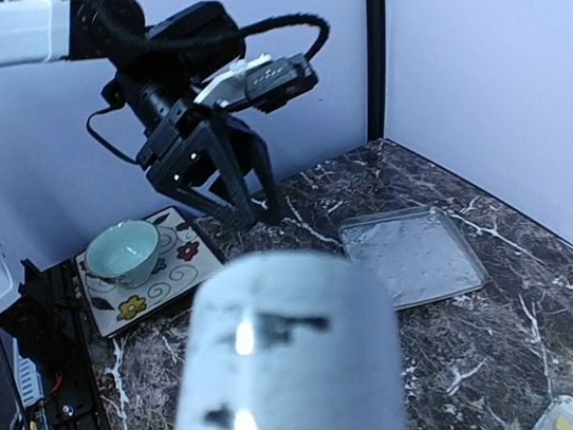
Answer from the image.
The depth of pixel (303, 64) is 10.0 inches.
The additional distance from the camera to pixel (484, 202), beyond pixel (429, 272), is 4.3 inches.
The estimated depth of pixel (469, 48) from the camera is 21.4 inches.
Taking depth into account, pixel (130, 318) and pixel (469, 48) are 27.6 inches apart.
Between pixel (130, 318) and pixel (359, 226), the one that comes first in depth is pixel (130, 318).
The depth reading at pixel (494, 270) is 18.4 inches.
